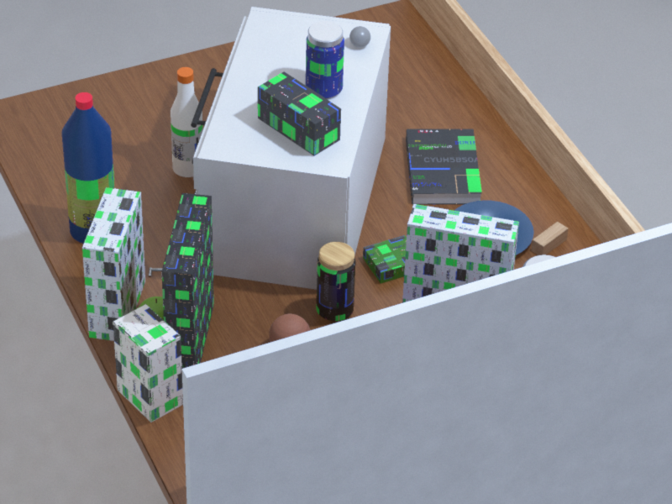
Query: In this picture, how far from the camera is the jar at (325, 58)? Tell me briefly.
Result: About 374 centimeters from the camera.
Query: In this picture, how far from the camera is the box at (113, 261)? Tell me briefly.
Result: About 359 centimeters from the camera.
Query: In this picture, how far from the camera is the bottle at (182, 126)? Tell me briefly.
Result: About 397 centimeters from the camera.
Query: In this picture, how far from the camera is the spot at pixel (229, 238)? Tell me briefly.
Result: About 379 centimeters from the camera.
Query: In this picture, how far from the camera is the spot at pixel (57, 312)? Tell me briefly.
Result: About 511 centimeters from the camera.
